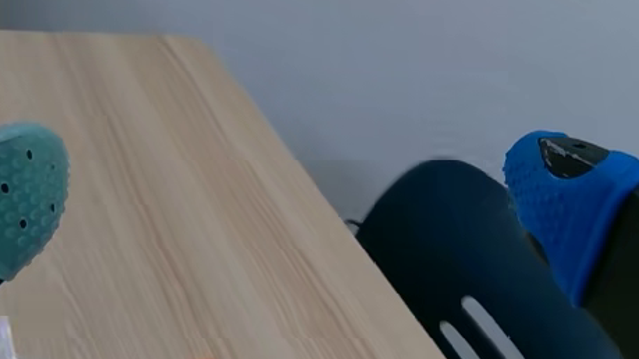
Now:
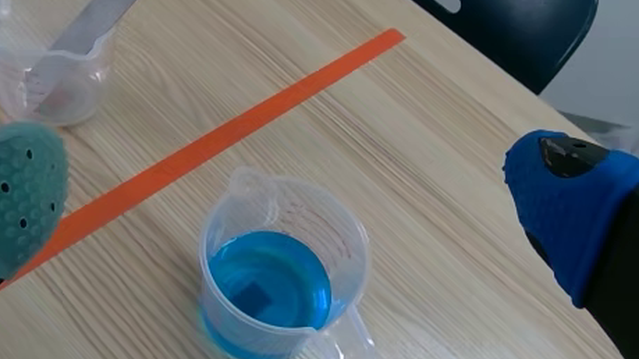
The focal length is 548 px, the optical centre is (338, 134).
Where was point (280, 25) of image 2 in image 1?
out of view
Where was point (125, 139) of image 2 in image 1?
out of view
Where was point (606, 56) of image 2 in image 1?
out of view
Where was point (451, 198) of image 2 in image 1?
out of view
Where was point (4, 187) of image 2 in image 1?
on the gripper
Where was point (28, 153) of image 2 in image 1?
on the gripper
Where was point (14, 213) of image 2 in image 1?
on the gripper
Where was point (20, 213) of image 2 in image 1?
on the gripper
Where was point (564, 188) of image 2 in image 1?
on the gripper
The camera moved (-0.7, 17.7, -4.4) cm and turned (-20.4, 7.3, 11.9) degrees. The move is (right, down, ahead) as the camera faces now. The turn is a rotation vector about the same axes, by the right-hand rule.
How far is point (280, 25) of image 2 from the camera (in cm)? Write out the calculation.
Match in image 1: out of view, so can't triangulate
Depth by eye ≈ 54.2 cm
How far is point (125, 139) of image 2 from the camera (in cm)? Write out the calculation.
Match in image 1: out of view, so can't triangulate
Depth by eye ≈ 40.8 cm
